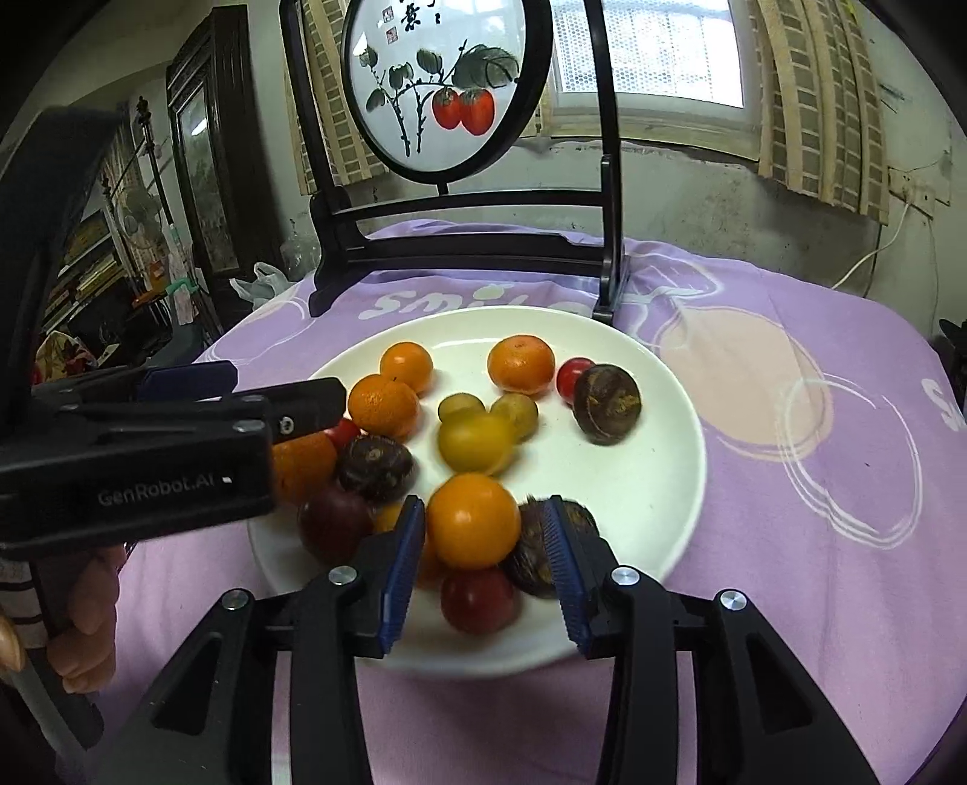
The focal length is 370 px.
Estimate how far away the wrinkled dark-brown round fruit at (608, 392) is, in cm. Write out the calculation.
Actual size: about 4.3 cm
Edge pixels: (604, 443), (611, 365)
Size in pixels = sqrt((611 - 604)^2 + (443 - 365)^2) = 78 px
Distance from the camera = focal length * actual size / size in pixels = 370 * 4.3 / 78 = 20.4 cm
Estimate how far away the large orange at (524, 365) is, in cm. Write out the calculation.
Actual size: about 4.3 cm
Edge pixels: (487, 365), (555, 365)
Size in pixels = 555 - 487 = 68 px
Distance from the camera = focal length * actual size / size in pixels = 370 * 4.3 / 68 = 23.4 cm
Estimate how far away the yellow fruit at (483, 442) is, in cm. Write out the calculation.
Actual size: about 3.8 cm
Edge pixels: (437, 439), (513, 445)
Size in pixels = sqrt((513 - 437)^2 + (445 - 439)^2) = 76 px
Distance from the camera = focal length * actual size / size in pixels = 370 * 3.8 / 76 = 18.5 cm
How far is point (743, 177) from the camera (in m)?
0.57
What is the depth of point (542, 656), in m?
0.10
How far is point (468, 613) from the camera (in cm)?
12.4
